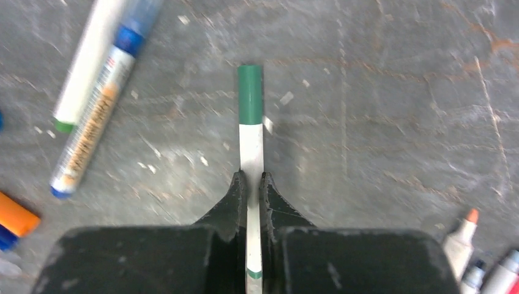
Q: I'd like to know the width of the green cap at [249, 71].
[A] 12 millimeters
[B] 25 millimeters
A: [A]
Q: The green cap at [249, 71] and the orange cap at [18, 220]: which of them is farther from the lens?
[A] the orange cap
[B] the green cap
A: [A]
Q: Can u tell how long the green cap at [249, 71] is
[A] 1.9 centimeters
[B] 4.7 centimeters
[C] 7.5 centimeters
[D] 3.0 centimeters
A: [D]
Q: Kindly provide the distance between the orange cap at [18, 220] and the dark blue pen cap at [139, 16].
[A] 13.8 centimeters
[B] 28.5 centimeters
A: [A]
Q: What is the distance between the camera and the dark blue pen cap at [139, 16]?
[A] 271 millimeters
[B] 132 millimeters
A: [B]
